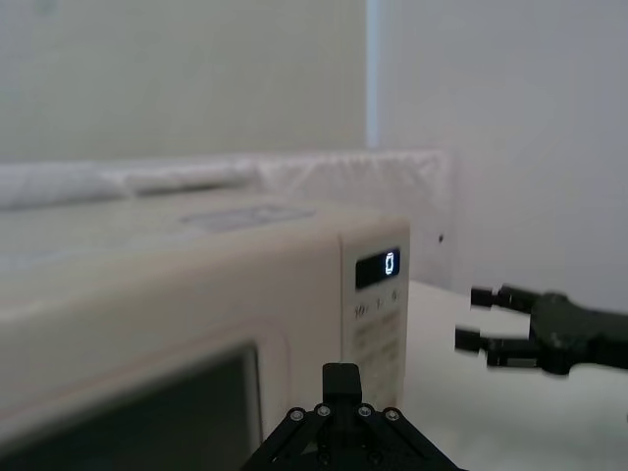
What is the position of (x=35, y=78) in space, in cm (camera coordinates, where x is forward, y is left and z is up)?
(46.3, 33.9, 19.0)

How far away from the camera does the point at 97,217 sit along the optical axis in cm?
32.2

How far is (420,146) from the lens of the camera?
961mm

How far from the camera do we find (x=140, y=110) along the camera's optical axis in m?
0.561

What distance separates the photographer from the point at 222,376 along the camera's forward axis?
0.701ft

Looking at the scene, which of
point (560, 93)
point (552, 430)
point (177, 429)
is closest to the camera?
point (177, 429)

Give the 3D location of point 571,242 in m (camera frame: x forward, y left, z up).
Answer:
(0.793, -0.522, -0.015)

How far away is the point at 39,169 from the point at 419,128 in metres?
0.800

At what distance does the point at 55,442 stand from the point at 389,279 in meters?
0.224

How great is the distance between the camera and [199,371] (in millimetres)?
202

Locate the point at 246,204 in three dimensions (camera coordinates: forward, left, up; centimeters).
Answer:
(37.7, 6.8, 3.0)

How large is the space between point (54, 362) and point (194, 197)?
0.988ft

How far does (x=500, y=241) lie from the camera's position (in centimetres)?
88.2

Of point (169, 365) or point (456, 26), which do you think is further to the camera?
point (456, 26)

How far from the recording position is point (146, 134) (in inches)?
22.53

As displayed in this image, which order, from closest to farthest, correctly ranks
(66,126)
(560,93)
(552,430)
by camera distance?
(552,430)
(66,126)
(560,93)

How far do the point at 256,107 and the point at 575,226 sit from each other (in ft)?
2.216

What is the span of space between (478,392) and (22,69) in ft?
2.240

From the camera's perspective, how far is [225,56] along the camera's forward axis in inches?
25.53

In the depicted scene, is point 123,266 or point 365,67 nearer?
point 123,266

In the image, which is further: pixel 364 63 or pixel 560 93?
pixel 364 63

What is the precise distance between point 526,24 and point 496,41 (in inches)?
2.39

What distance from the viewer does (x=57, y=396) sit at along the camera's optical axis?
15.4cm
